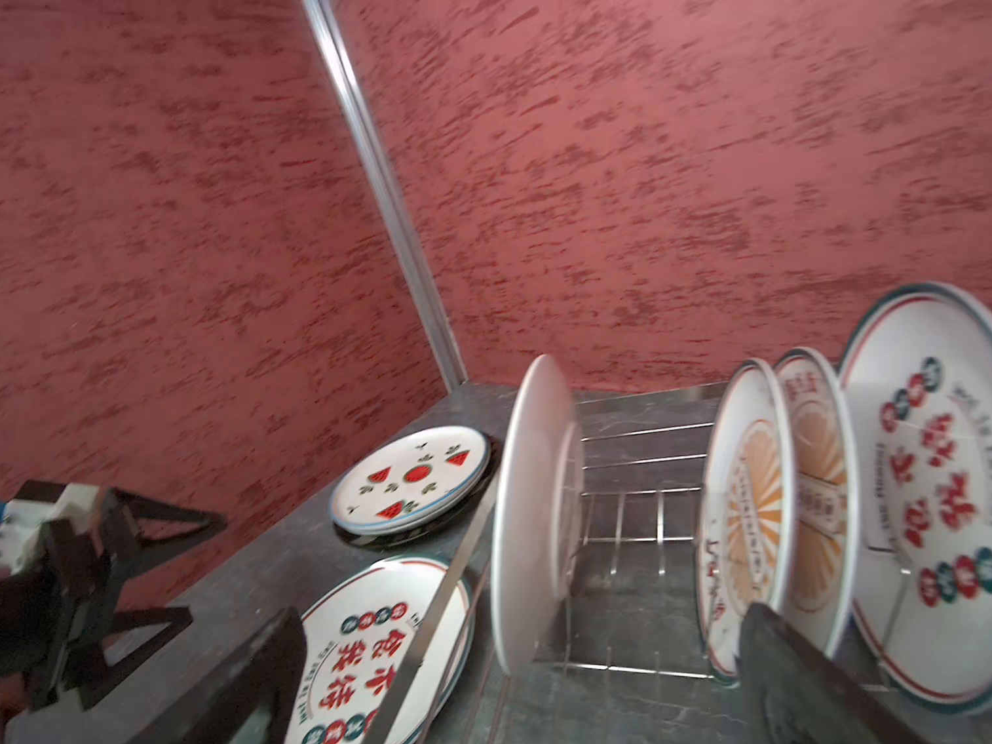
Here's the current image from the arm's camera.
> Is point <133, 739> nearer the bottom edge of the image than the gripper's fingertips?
yes
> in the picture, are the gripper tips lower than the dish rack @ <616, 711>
no
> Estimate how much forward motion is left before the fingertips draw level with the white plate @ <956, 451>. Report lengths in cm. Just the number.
11.2
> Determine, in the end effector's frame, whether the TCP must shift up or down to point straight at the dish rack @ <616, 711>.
down
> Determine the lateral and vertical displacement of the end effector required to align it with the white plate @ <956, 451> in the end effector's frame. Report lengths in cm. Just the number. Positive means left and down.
(-21.6, 3.7)
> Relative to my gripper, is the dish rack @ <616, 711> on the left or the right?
right
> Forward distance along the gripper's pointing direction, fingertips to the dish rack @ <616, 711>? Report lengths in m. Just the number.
0.107
